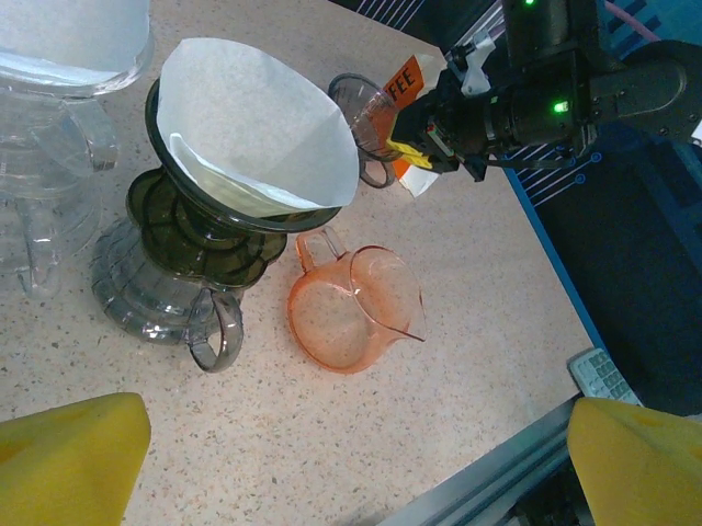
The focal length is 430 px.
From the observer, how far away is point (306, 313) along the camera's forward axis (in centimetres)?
39.2

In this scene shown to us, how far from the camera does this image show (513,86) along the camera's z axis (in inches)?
13.68

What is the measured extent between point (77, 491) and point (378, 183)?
507mm

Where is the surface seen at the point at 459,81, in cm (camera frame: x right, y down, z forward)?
(10.2, -17.1, 40.2)

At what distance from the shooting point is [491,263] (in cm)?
62.7

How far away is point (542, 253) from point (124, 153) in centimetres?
65.0

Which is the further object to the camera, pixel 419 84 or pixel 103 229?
pixel 419 84

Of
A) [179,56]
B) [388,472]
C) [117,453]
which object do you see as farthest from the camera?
[388,472]

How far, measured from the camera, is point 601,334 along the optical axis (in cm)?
74.5

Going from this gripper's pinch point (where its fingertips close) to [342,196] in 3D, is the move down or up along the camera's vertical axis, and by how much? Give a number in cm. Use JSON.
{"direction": "up", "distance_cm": 6.7}

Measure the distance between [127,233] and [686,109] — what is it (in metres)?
0.381

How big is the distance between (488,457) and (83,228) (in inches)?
17.03

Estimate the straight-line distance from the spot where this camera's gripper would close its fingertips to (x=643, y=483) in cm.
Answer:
5.3

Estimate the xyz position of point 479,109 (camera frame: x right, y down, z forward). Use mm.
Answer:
(113, -135, 373)

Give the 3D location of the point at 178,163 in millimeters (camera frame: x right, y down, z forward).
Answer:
(-69, -39, 170)

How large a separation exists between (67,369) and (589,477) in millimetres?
294

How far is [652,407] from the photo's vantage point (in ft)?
2.268

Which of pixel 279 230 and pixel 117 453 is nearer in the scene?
pixel 117 453

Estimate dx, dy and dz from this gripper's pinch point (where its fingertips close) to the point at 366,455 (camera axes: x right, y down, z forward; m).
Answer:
(0.012, 0.131, 0.272)

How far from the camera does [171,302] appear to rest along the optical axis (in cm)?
27.2

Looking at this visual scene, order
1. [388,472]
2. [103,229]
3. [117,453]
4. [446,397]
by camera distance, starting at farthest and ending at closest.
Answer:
[446,397]
[388,472]
[103,229]
[117,453]

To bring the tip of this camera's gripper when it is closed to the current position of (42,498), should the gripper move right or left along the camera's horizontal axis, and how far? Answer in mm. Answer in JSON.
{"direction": "left", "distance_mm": 48}

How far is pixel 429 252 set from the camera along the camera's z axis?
548mm

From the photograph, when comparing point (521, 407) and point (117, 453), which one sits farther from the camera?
point (521, 407)

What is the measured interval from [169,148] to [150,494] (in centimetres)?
22.1

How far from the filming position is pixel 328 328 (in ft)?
1.314

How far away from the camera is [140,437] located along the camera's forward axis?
91 mm
